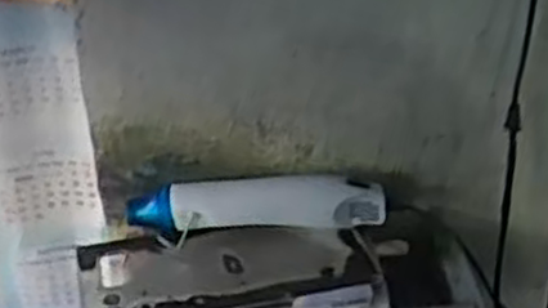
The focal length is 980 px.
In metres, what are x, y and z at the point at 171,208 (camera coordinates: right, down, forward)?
(-0.088, 0.047, 0.858)

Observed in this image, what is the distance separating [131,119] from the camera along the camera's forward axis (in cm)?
84.2

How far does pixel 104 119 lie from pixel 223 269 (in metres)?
0.162

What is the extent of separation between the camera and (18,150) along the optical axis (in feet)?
2.964

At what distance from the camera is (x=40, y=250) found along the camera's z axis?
3.133 ft

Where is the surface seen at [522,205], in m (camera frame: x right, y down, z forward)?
(0.244, 0.050, 0.947)

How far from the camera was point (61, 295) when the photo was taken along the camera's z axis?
99.8 centimetres

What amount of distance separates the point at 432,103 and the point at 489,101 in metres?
0.051

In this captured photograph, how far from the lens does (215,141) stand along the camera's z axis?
865 millimetres

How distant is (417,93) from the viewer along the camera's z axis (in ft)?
2.826

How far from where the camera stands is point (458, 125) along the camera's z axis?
876 mm

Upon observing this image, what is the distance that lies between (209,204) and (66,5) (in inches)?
8.03

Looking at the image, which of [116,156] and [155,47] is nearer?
[155,47]

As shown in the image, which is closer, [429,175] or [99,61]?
[99,61]

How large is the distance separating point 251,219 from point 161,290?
0.341 ft

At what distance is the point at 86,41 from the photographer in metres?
0.794

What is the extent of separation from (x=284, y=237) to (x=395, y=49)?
0.191 metres

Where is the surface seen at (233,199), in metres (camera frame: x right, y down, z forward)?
(-0.035, 0.039, 0.859)

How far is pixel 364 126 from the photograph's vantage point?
2.850 ft

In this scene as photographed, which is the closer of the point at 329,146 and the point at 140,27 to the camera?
the point at 140,27

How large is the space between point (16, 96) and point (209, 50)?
19.1 cm
